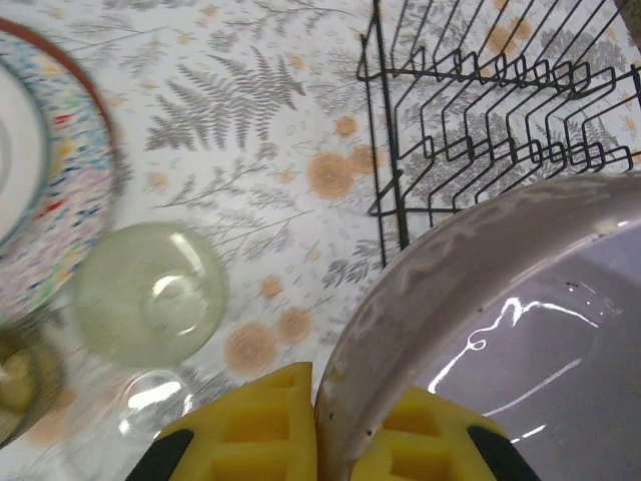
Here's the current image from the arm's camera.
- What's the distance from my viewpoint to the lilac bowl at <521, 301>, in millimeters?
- About 116 mm from the camera.
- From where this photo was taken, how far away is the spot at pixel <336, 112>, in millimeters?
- The depth is 389 mm.
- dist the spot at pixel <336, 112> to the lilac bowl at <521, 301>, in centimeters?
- Approximately 31.3 cm.
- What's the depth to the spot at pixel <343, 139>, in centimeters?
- Close to 38.5 cm.
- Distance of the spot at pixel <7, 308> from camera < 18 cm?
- no
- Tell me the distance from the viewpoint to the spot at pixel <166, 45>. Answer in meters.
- About 0.361 m from the camera.
